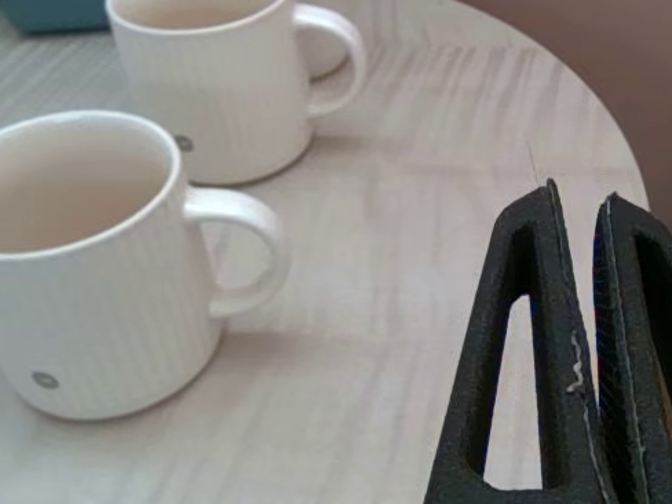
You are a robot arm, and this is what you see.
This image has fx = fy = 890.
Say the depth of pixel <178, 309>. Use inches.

Roughly 14.7 inches.

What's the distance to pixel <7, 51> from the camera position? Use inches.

Around 25.9 inches.

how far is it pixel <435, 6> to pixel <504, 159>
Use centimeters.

I'd say 19.7 centimeters.

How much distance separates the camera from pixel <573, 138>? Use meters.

About 0.508 meters.

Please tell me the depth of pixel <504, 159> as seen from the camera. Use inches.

Pixel <504, 159> sits about 19.7 inches away.

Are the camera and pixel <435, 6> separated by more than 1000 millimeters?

no

